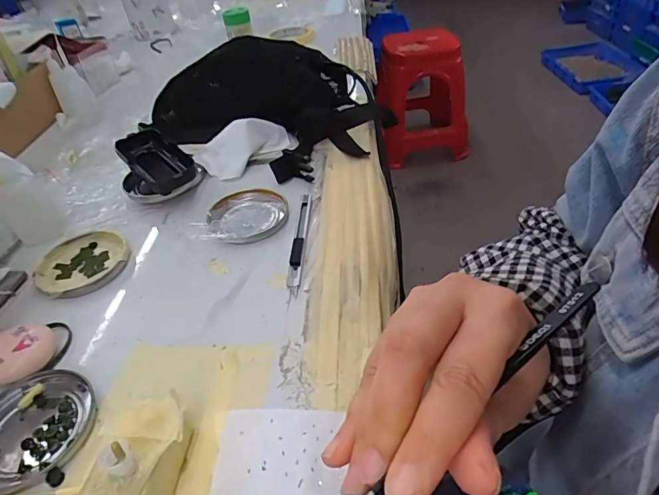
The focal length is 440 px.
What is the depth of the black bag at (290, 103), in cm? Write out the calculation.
Edge pixels: (169, 81), (369, 155)
True size parallel to the image plane ≈ 26.9 cm
Size in the image = sqrt((369 - 169)^2 + (155 - 81)^2) = 213 px
Distance = focal length * true size / size in the image = 440 * 26.9 / 213 = 55.6 cm
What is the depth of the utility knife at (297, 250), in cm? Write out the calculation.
Edge pixels: (307, 194), (292, 295)
True size parallel to the image plane ≈ 9.4 cm
Size in the image = sqrt((307 - 292)^2 + (295 - 194)^2) = 102 px
Distance = focal length * true size / size in the image = 440 * 9.4 / 102 = 40.5 cm
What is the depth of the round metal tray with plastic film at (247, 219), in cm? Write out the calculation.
Edge pixels: (207, 225), (288, 205)
True size parallel to the image plane ≈ 8.2 cm
Size in the image = sqrt((288 - 207)^2 + (225 - 205)^2) = 83 px
Distance = focal length * true size / size in the image = 440 * 8.2 / 83 = 43.5 cm
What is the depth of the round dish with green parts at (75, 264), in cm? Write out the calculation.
Edge pixels: (36, 287), (127, 242)
True size parallel to the image plane ≈ 9.4 cm
Size in the image = sqrt((127 - 36)^2 + (287 - 242)^2) = 102 px
Distance = focal length * true size / size in the image = 440 * 9.4 / 102 = 40.5 cm
